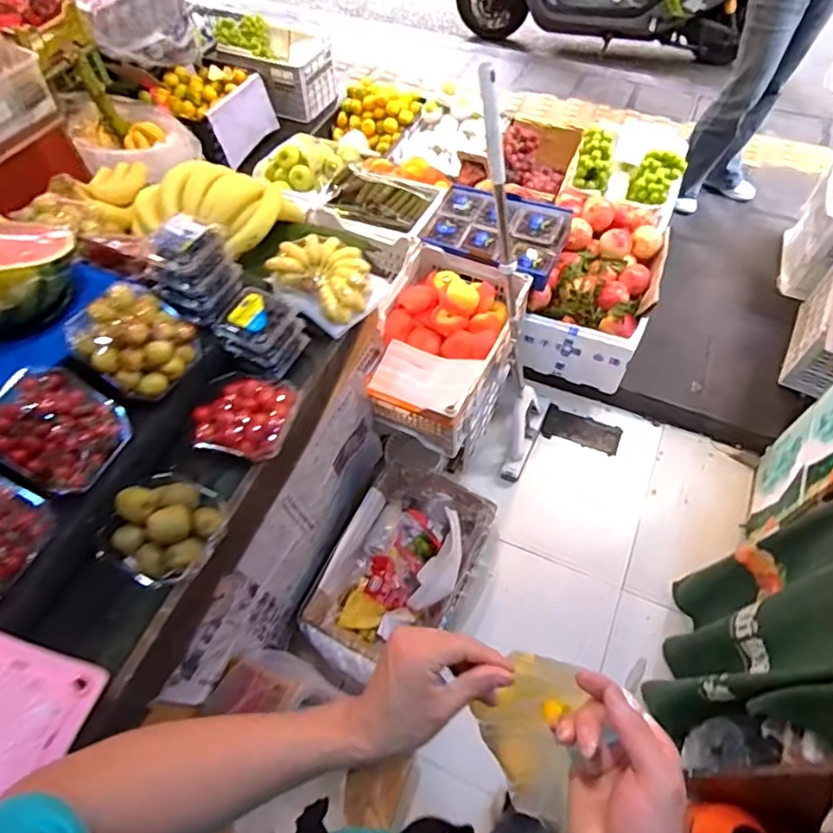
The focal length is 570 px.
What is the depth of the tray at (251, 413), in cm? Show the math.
Edges: (191, 414), (294, 414)
Real size ≈ 15.6 cm
Size in the image = 294 − 191 = 103 px
Distance = focal length × real size ÷ size in the image = 570 × 15.6 ÷ 103 = 86.3 cm
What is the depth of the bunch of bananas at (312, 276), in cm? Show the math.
Edges: (280, 242), (366, 305)
Real size ≈ 19.0 cm
Size in the image = √((366 − 280)² + (305 − 242)²) = 107 px
Distance = focal length × real size ÷ size in the image = 570 × 19.0 ÷ 107 = 101.2 cm
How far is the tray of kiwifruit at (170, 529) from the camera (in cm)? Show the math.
Edges: (199, 484), (135, 581)
Real size ≈ 15.8 cm
Size in the image = √((199 − 135)² + (581 − 484)²) = 116 px
Distance = focal length × real size ÷ size in the image = 570 × 15.8 ÷ 116 = 77.6 cm
